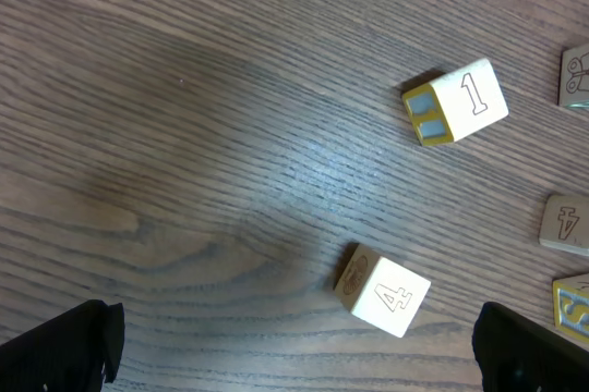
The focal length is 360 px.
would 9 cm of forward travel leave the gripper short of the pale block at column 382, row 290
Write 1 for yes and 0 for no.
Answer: 0
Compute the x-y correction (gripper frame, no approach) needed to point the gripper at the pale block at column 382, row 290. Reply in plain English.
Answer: It's 4.5 cm right and 3.8 cm down.
